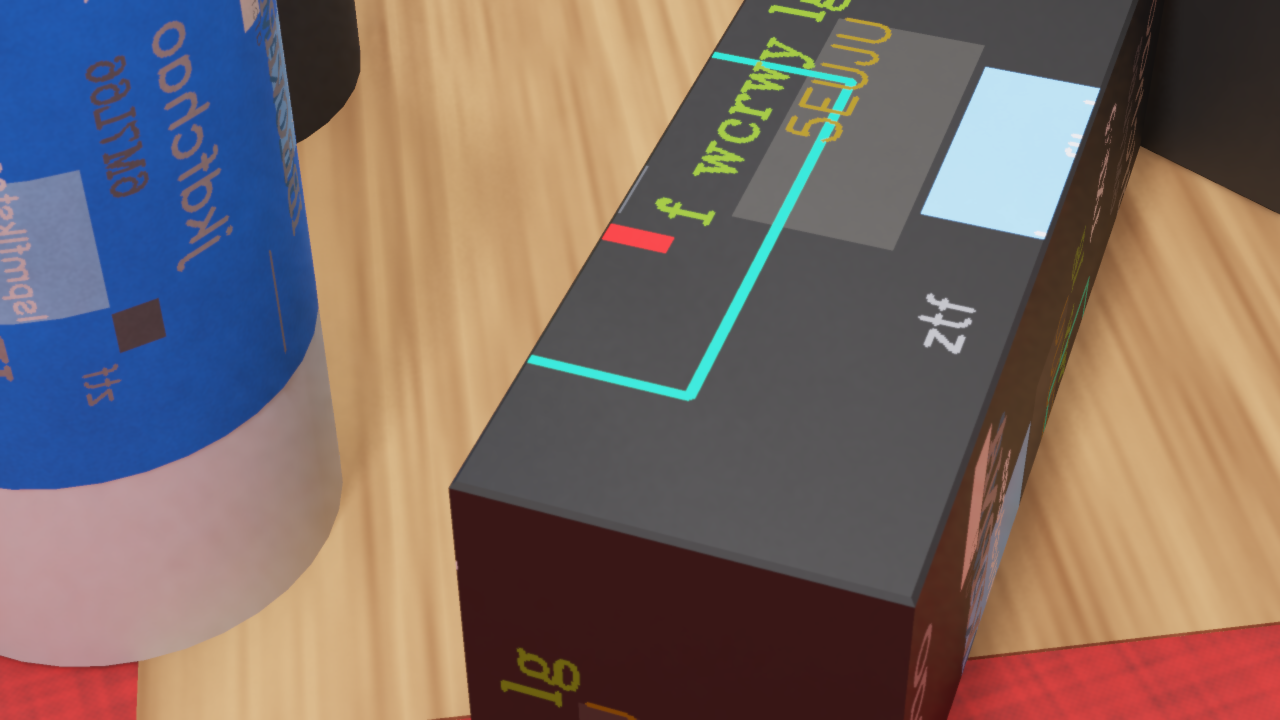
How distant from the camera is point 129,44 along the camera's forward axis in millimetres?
292

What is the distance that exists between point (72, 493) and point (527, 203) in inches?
5.51

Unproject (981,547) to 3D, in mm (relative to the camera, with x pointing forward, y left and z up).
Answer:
(340, -52, -28)

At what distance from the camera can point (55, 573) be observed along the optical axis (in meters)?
0.345

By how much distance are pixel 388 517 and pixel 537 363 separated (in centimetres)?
7.9

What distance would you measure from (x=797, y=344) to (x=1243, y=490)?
109 mm

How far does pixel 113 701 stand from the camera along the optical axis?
35.5cm

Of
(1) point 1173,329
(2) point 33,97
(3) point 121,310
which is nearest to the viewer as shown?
(2) point 33,97

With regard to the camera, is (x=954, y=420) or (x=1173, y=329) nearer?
(x=954, y=420)

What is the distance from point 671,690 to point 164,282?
9.1 centimetres

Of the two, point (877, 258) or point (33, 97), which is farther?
point (877, 258)

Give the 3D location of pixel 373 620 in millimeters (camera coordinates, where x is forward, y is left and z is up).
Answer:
(366, 43, -42)

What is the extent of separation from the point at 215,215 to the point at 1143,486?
168mm

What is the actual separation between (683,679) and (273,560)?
0.290 ft

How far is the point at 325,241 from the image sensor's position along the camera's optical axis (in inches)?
17.34

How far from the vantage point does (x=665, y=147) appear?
353 millimetres

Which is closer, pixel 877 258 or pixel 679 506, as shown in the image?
pixel 679 506

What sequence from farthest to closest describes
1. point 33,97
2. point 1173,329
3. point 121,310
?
point 1173,329, point 121,310, point 33,97

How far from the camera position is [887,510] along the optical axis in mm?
293

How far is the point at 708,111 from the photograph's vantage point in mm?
360

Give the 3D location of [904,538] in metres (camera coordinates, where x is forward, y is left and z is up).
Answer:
(0.289, -0.034, -0.023)

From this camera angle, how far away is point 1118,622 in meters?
0.364

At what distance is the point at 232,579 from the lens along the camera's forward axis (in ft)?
1.178
